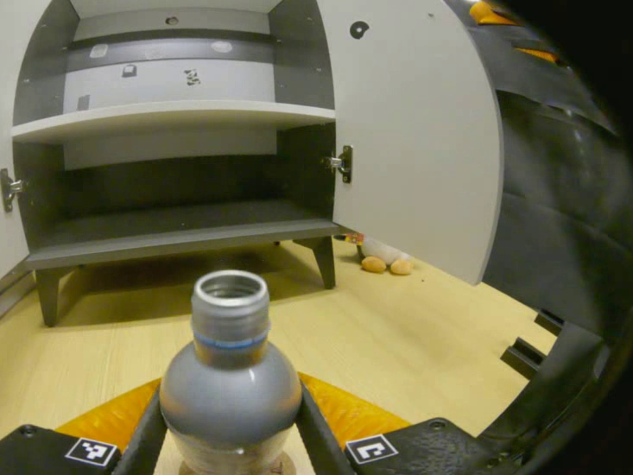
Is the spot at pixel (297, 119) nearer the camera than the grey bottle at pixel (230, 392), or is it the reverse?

the grey bottle at pixel (230, 392)

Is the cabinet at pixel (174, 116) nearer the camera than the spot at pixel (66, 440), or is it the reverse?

the spot at pixel (66, 440)

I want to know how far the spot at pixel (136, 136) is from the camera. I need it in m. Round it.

~0.43 m

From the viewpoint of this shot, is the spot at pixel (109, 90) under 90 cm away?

yes

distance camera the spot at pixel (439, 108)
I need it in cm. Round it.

~24 cm

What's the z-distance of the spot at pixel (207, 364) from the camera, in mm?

~84 mm

